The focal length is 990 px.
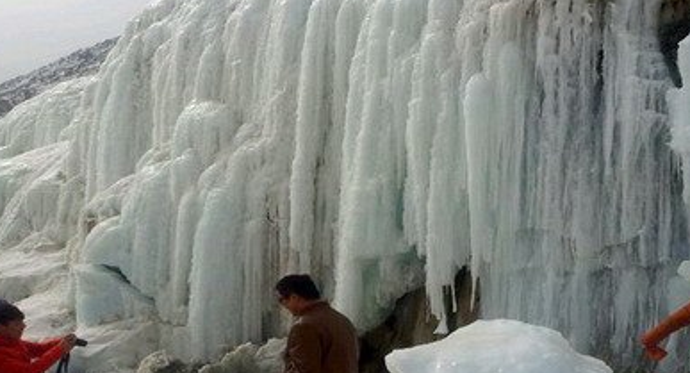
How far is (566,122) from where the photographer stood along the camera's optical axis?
36.3ft

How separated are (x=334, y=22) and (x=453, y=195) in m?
3.63

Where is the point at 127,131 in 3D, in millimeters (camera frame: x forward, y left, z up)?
(18411, 4121, 1046)

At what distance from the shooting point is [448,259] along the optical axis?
37.8 feet

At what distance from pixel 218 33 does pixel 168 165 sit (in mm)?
2699

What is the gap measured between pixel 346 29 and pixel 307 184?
2204 mm

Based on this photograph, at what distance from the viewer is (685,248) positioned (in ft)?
35.2

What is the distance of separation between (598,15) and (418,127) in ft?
7.75

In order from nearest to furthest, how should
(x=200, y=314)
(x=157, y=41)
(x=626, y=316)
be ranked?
(x=626, y=316) → (x=200, y=314) → (x=157, y=41)

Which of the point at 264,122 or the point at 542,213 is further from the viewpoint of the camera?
the point at 264,122

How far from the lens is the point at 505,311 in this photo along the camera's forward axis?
11255 mm

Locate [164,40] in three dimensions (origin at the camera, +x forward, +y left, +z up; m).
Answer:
(18.43, 3.41, 2.77)

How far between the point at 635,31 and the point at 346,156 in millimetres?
3877

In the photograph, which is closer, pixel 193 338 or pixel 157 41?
pixel 193 338

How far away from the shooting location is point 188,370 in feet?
46.4

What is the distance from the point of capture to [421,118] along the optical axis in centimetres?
1184

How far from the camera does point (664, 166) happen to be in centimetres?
1073

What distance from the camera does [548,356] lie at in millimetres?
7376

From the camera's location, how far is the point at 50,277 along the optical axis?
18.9 metres

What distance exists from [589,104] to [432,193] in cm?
199

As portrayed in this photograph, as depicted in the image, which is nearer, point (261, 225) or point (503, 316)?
point (503, 316)

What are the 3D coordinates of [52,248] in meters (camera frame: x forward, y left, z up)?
(20.39, 6.16, -1.32)

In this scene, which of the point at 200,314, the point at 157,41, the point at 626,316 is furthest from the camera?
the point at 157,41
